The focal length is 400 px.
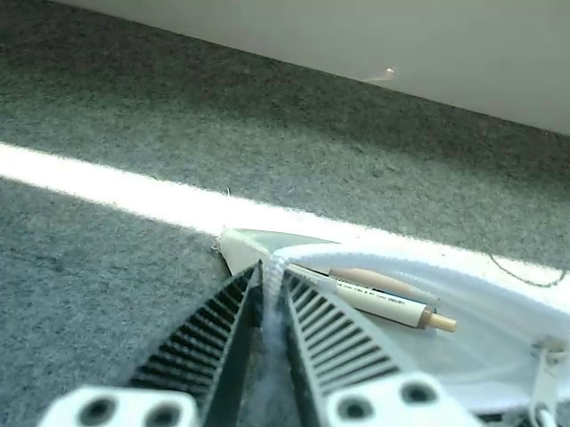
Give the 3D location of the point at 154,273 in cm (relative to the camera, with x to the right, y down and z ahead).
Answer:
(-9.6, 4.6, 29.5)

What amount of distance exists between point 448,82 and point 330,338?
1.437 ft

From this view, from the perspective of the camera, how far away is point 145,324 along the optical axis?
272 mm

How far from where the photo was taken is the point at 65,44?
42.6 cm

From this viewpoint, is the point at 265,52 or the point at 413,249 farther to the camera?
the point at 265,52

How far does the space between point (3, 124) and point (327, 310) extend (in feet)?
1.180

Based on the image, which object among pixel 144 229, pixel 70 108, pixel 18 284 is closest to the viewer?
pixel 18 284

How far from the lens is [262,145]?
406 millimetres

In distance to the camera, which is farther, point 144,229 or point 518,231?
point 518,231

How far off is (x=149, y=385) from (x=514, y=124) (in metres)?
0.593

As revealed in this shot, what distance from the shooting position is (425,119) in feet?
1.658

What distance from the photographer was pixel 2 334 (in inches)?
9.72

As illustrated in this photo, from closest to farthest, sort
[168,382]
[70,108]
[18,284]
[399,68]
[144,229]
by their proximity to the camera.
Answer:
[168,382], [18,284], [144,229], [70,108], [399,68]

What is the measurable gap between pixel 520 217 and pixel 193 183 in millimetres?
346

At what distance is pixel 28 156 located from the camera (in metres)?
0.329

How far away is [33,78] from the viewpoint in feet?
1.261

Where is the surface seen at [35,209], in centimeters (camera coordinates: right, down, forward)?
(-18.7, -0.1, 30.2)

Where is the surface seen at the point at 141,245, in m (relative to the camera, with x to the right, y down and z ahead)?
(-0.109, 0.026, 0.306)

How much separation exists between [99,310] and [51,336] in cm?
3.1

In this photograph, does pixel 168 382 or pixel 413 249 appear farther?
pixel 413 249

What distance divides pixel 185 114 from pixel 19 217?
17.8cm

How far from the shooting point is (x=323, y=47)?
1.453ft

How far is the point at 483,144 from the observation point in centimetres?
50.4
